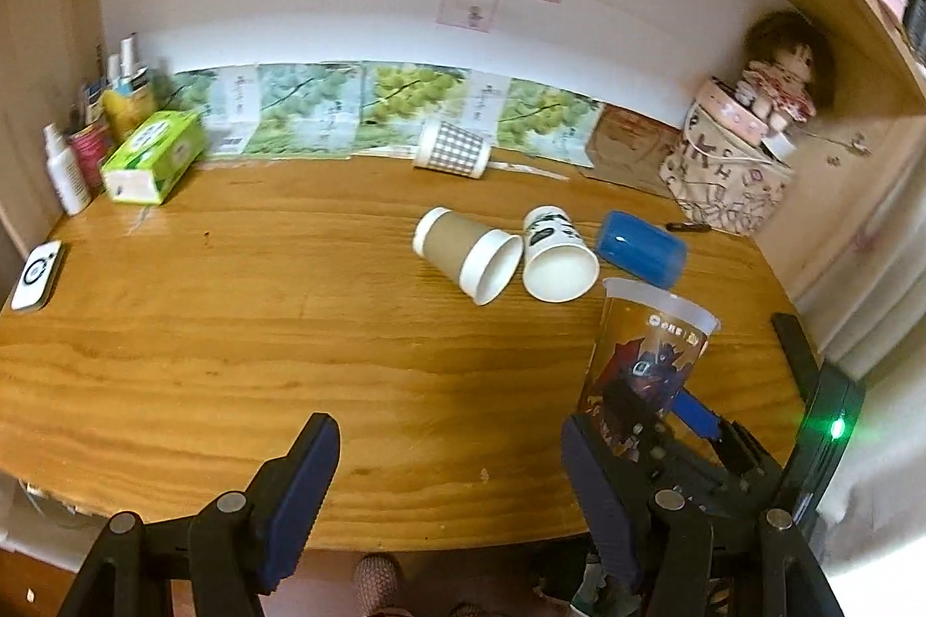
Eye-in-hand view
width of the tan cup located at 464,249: 5.7 cm
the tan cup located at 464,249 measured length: 10.0 cm
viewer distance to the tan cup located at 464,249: 33.9 cm
